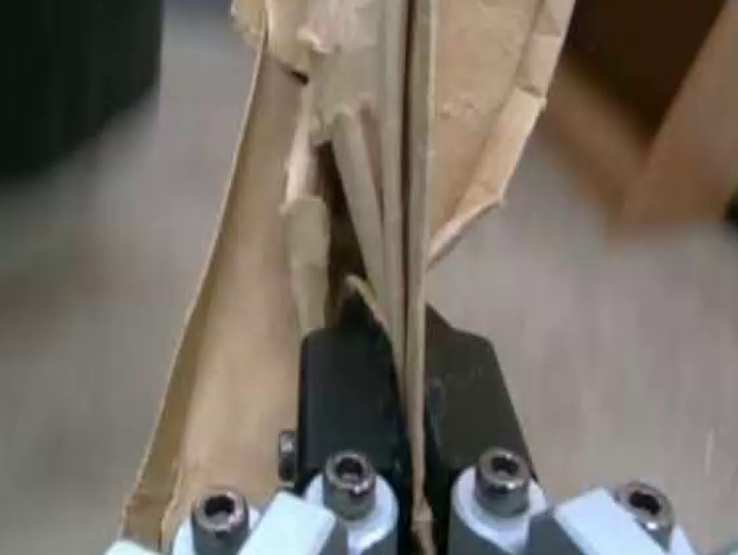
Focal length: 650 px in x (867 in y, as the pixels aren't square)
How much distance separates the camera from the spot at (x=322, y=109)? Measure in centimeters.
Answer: 12.8 cm.
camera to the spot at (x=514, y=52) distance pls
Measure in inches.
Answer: 5.7 in.
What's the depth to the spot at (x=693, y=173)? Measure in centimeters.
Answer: 89.6 cm.
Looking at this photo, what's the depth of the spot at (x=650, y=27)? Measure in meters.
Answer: 0.847 m.
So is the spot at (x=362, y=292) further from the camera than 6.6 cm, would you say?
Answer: Yep.
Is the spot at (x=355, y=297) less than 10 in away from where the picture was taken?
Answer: Yep.
